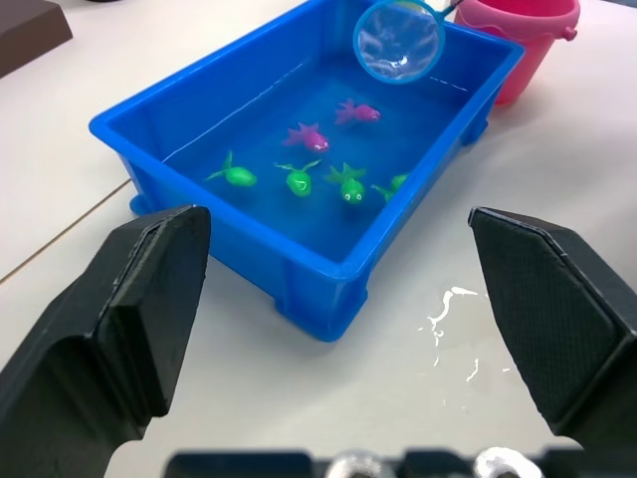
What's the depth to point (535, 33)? 348mm
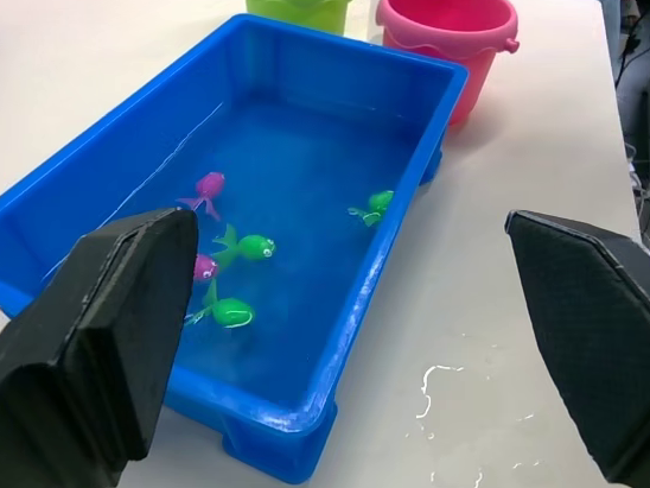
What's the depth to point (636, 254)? 70mm
